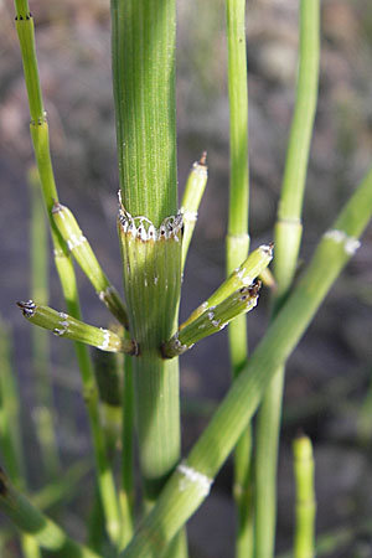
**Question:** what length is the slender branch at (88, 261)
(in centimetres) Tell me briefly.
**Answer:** The estimate for the length of the slender branch at (88, 261) is 1.9 cm.

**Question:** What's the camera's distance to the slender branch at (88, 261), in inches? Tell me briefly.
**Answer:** The z-distance from the camera to the slender branch at (88, 261) is 4.5 in.

